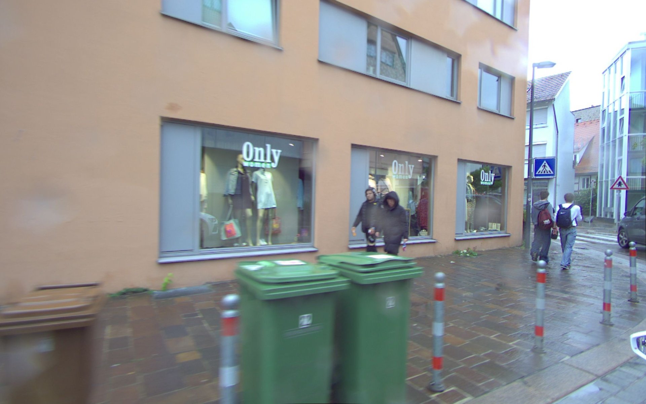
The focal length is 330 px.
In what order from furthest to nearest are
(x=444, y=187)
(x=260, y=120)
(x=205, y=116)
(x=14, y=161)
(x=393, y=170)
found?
(x=444, y=187), (x=393, y=170), (x=260, y=120), (x=205, y=116), (x=14, y=161)

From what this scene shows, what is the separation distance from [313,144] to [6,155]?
4.74 m

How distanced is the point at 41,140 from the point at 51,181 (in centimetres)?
53

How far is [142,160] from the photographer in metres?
5.15

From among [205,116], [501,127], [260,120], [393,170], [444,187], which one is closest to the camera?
[205,116]

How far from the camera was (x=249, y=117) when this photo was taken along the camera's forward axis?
6.07 meters

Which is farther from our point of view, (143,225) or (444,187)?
(444,187)

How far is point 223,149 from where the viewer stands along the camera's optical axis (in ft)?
21.9

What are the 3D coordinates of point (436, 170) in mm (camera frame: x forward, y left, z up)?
(9134, -3064, 890)

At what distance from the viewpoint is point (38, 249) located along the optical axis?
4.49 m

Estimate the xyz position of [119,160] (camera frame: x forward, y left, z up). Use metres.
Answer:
(4.98, 3.10, 0.63)

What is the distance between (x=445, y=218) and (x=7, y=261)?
9137 mm

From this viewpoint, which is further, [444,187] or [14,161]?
[444,187]

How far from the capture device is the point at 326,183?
279 inches

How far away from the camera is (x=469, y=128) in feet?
32.5

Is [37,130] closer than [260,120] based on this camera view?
Yes

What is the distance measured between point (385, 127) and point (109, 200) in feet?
19.2

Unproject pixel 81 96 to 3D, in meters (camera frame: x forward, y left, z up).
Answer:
(4.68, 3.45, 1.46)

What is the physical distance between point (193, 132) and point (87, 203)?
6.15ft

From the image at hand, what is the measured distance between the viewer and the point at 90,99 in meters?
4.73

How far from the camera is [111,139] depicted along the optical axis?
16.1ft

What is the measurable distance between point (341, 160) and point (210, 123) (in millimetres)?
2825

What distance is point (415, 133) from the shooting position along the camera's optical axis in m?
8.56
